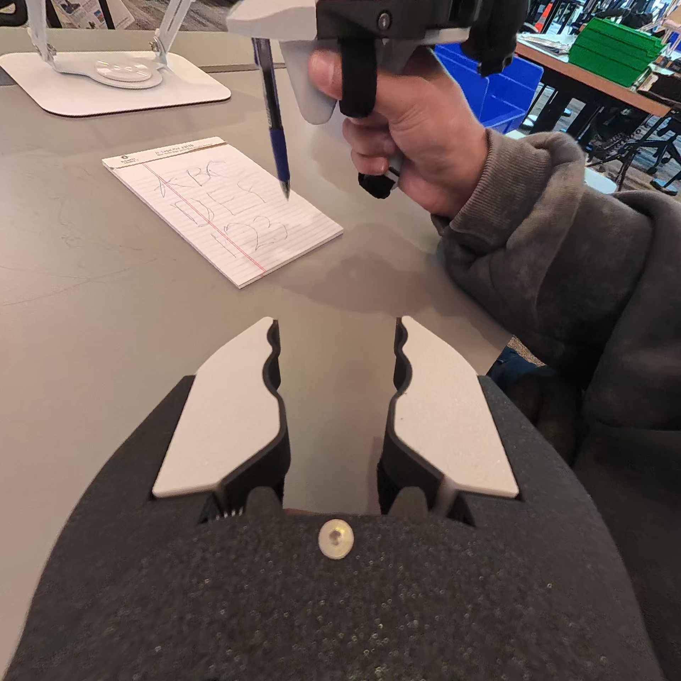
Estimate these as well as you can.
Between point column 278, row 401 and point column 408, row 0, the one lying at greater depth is point column 408, row 0.
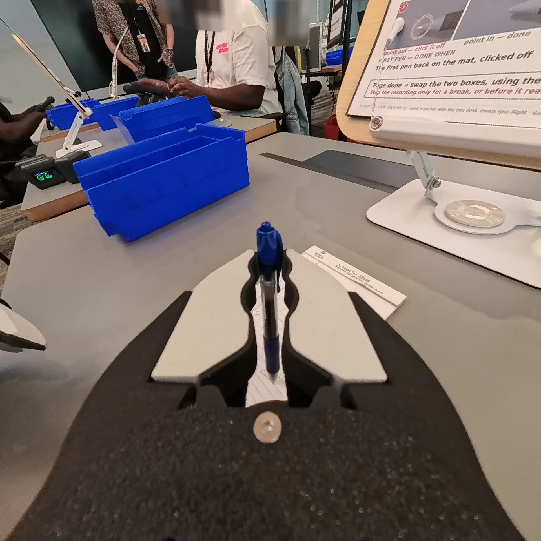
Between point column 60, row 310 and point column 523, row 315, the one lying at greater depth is point column 60, row 310.
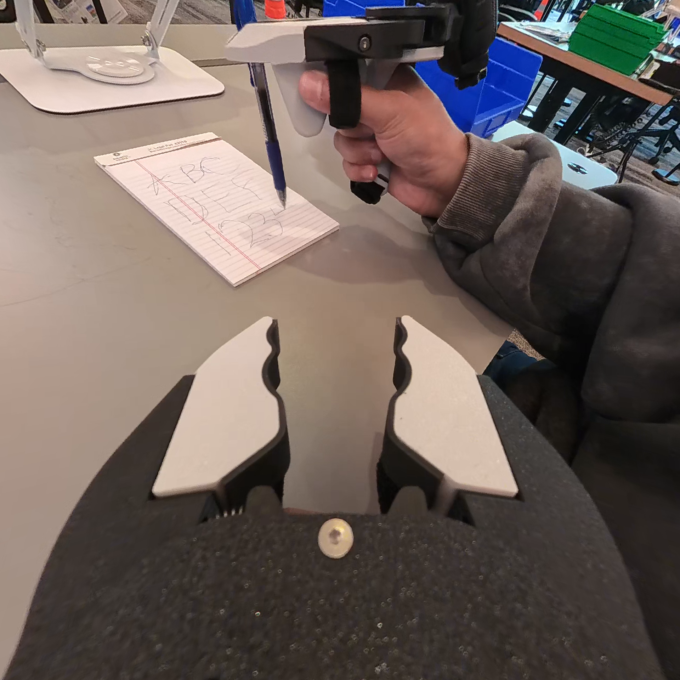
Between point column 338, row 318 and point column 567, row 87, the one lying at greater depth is point column 567, row 87.
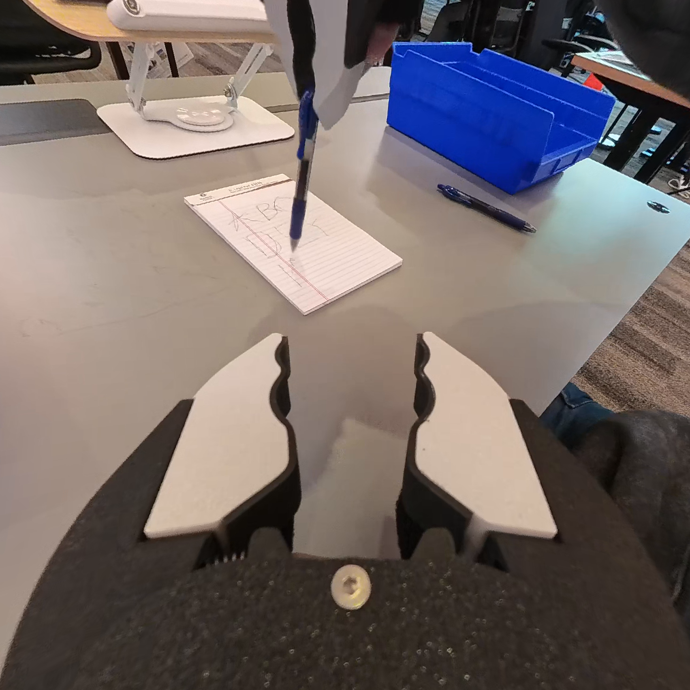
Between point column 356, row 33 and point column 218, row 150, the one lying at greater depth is point column 218, row 150.
